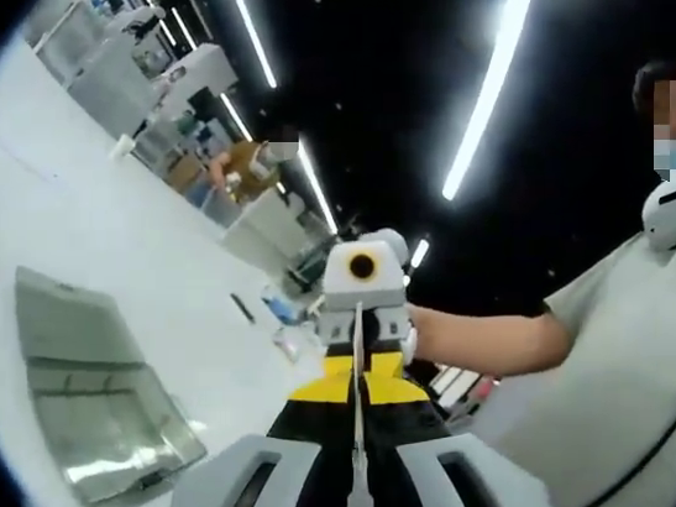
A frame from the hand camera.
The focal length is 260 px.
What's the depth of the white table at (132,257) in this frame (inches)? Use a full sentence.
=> Along the camera's viewing axis, the white table at (132,257) is 16.0 in out.
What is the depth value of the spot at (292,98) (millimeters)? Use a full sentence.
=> From where the picture was taken, the spot at (292,98) is about 4079 mm away.
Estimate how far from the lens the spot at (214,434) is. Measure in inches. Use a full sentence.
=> The spot at (214,434) lies at roughly 10.2 in from the camera.
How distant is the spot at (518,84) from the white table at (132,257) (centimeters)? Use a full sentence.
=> distance from the white table at (132,257) to the spot at (518,84) is roughly 259.6 cm
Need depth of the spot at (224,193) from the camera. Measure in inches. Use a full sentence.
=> In camera coordinates, the spot at (224,193) has a depth of 59.3 in.
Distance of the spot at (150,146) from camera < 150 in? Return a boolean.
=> true
